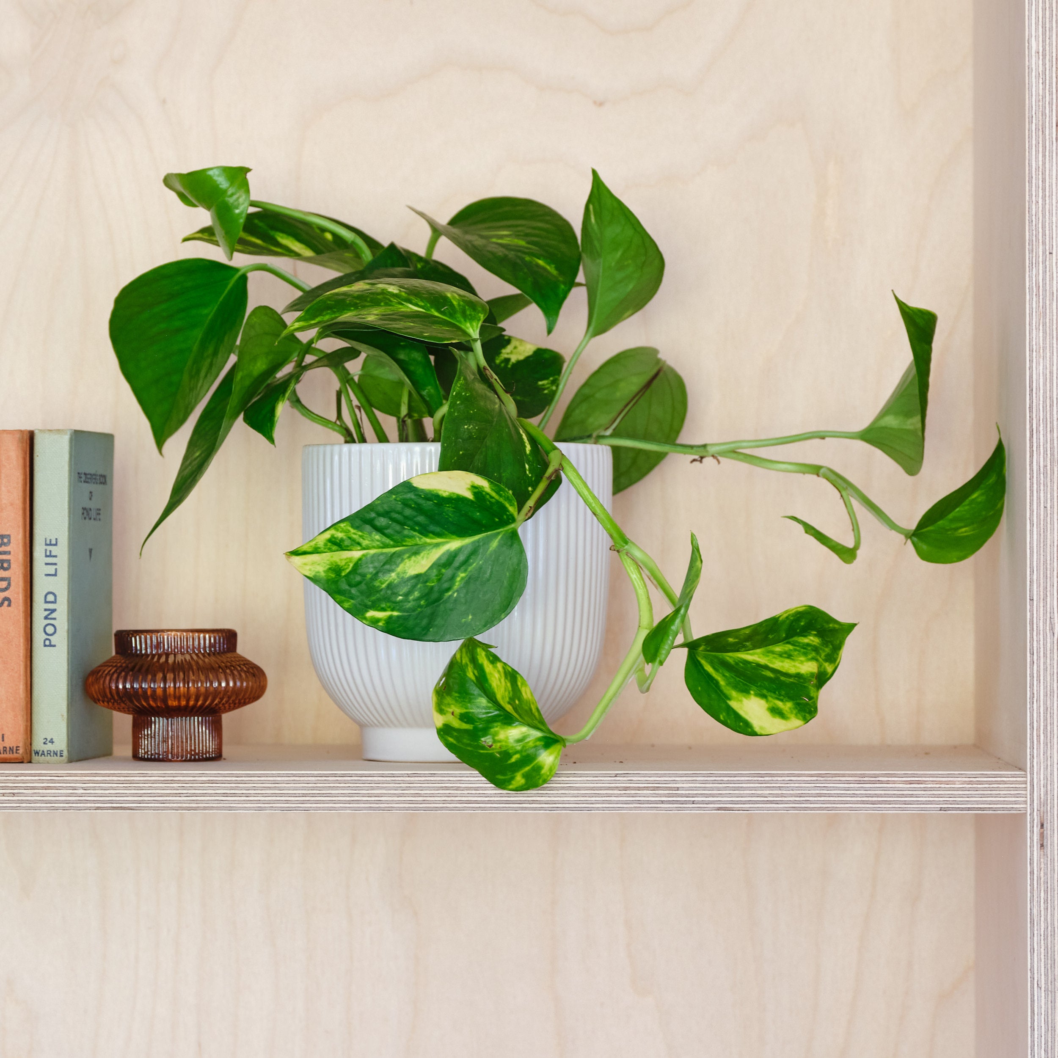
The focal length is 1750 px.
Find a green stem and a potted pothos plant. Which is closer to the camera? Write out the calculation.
Green stem: at (723, 444), depth ≈ 79.1 cm
Potted pothos plant: at (497, 445), depth ≈ 69.0 cm
Depths: 69.0 < 79.1
Closer: potted pothos plant
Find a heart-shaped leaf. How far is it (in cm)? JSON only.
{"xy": [424, 557], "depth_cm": 66.9}
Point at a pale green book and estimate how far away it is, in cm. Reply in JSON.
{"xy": [72, 591], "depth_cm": 77.4}
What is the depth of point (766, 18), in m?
0.883
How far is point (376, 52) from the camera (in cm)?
89.1
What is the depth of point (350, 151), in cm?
89.0
